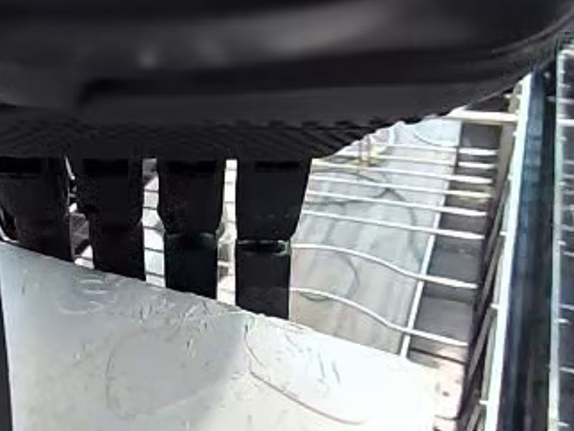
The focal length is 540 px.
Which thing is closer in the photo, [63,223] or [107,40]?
[107,40]

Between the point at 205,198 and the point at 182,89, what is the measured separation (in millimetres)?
69

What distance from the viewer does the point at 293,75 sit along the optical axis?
6.5cm

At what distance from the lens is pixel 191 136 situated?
0.084 metres

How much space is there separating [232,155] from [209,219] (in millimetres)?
37

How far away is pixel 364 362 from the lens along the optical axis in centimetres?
11.0

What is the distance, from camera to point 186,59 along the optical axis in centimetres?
5.9

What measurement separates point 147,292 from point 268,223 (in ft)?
0.119

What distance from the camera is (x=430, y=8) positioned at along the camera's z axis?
0.195ft

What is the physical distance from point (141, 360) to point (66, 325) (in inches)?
0.73

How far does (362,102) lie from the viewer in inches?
2.86

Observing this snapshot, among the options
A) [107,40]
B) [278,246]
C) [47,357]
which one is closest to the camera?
[107,40]

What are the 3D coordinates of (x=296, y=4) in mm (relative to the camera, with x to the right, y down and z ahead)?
(1, -22, 56)

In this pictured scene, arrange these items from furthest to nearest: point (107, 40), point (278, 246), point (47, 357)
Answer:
1. point (278, 246)
2. point (47, 357)
3. point (107, 40)

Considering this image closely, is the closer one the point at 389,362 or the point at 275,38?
the point at 275,38

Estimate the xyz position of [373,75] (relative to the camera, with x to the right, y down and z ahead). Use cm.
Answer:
(1.0, -1.7, 6.7)

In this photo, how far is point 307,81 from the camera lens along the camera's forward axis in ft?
0.220

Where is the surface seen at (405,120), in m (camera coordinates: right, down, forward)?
(0.016, -0.014, 0.081)

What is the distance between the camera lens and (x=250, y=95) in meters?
0.068

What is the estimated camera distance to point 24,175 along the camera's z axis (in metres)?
0.111

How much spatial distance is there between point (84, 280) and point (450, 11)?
89 mm

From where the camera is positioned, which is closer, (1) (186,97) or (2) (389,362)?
(1) (186,97)

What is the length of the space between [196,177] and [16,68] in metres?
0.071
